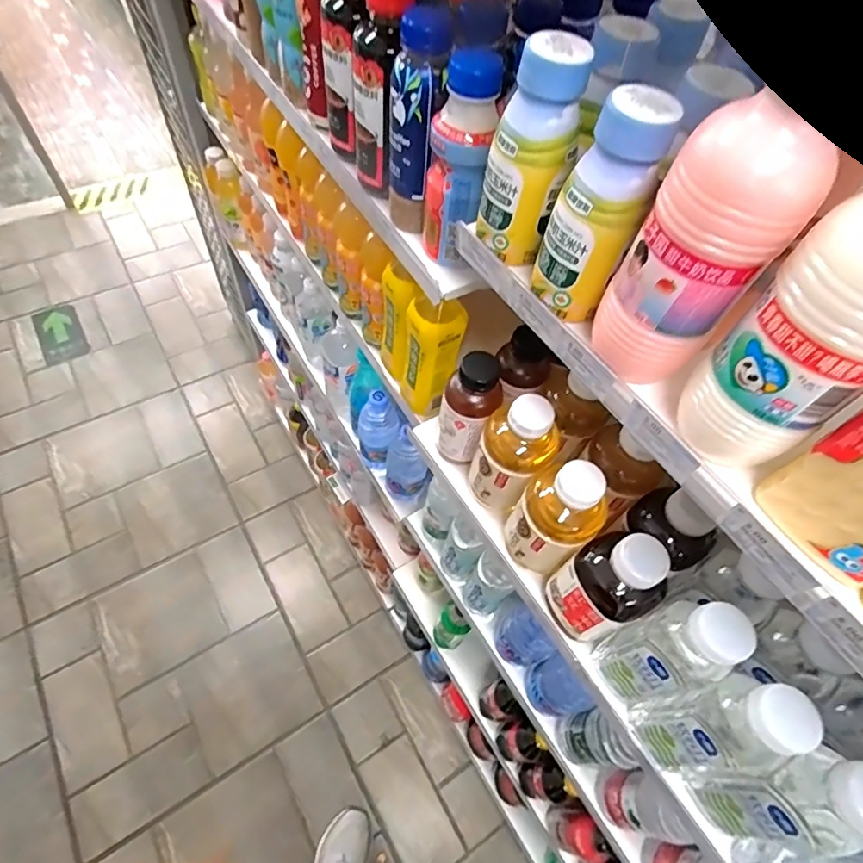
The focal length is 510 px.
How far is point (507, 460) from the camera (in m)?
0.477
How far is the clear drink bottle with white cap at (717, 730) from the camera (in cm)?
38.3
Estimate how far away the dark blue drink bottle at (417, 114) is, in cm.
44.1
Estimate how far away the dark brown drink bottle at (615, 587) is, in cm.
44.3
